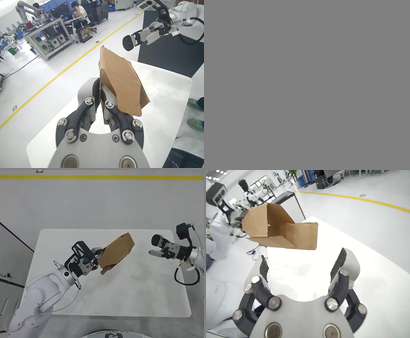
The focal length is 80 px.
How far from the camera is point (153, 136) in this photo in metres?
0.33

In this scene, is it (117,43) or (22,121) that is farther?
(117,43)

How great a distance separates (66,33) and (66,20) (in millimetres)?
445

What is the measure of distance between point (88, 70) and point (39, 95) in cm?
125.8

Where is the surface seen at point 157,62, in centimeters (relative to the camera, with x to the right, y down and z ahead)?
(83.4, -32.5, 106.5)

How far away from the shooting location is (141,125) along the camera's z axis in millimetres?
77

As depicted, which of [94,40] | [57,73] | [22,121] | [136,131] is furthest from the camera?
[94,40]

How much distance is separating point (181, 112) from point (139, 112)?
45.4cm

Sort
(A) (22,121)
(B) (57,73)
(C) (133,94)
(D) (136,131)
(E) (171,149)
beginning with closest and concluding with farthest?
(D) (136,131), (C) (133,94), (E) (171,149), (A) (22,121), (B) (57,73)

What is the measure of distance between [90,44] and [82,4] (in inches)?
66.45

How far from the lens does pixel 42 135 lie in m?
0.46

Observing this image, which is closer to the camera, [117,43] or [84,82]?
[84,82]

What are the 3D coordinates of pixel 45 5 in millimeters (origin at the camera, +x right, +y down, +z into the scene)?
(-4310, -6287, 5333)

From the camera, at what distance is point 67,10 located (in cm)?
218.8

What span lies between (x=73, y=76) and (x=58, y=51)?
1826 millimetres

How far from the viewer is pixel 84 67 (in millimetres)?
1872

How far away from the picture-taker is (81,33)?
257.4cm

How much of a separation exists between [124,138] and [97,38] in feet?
10.38

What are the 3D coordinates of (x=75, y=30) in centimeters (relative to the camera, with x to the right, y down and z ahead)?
(-81.7, -187.7, 253.7)

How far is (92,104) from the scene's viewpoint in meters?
0.09

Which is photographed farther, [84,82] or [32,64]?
[32,64]

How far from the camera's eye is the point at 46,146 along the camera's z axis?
41.6 cm

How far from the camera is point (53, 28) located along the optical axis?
2.88m
